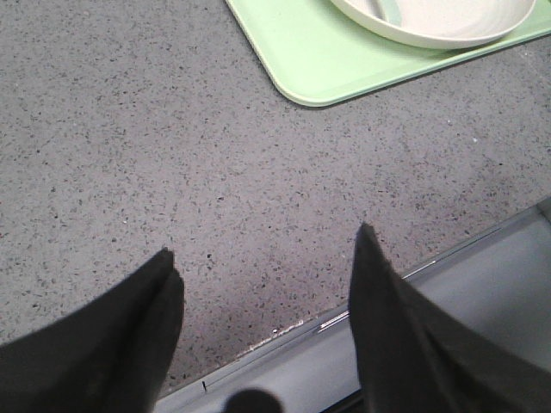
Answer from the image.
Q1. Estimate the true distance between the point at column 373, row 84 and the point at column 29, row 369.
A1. 12.8 in.

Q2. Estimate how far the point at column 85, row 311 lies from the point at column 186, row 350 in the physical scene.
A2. 7.0 in.

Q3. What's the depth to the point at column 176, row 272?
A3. 4.4 in.

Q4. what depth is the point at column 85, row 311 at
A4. 3.2 in.

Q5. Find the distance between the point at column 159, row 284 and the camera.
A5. 3.9 in.

